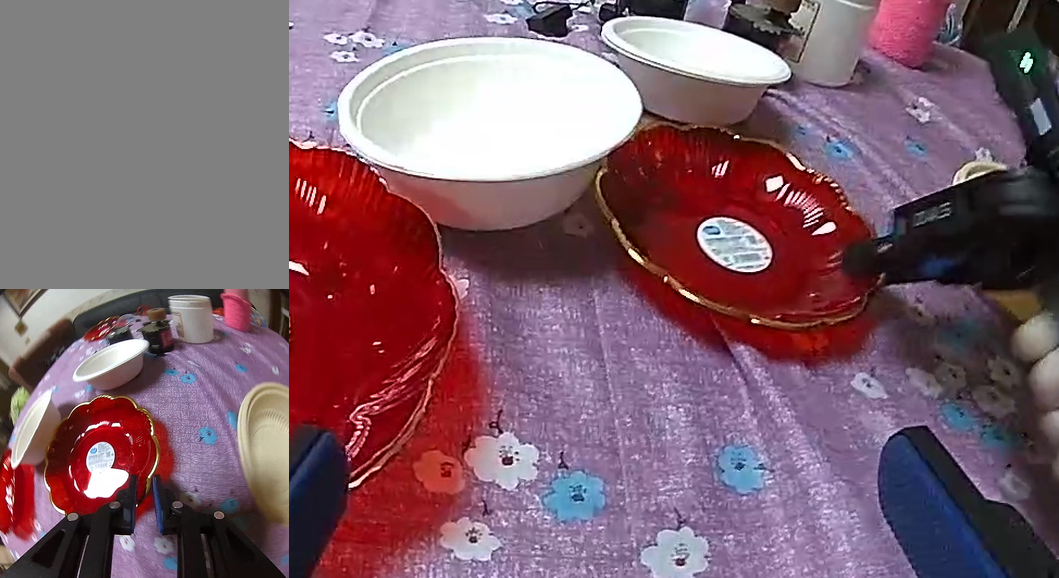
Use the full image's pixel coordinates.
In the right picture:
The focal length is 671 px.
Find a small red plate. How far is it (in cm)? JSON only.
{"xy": [736, 247], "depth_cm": 36.9}
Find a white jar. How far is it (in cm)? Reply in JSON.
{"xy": [834, 29], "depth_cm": 55.1}
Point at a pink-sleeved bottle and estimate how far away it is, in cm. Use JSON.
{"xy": [917, 8], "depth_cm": 65.1}
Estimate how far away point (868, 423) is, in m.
0.294
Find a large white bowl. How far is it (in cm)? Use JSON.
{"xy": [498, 126], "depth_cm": 38.4}
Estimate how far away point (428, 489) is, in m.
0.222
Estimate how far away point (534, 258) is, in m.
0.328
